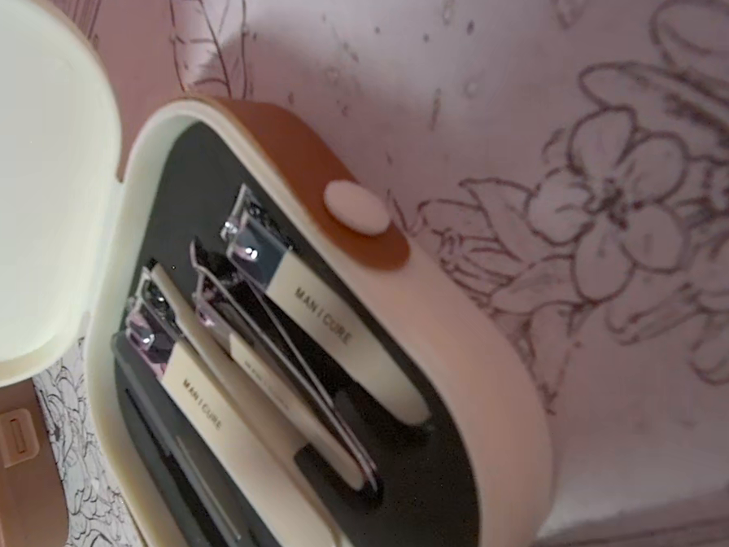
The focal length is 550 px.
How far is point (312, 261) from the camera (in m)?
0.091
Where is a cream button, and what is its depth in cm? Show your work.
Location: (353, 203)
Opposite edges: (325, 187), (387, 228)
Apparent span = sqrt((387 - 325)^2 + (228 - 187)^2) = 74 px
Physical span: about 1.2 cm
Distance from the camera = focal length * physical span / apparent span = 550 * 1.2 / 74 = 8.9 cm
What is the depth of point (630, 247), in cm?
7.4
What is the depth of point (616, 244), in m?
0.075
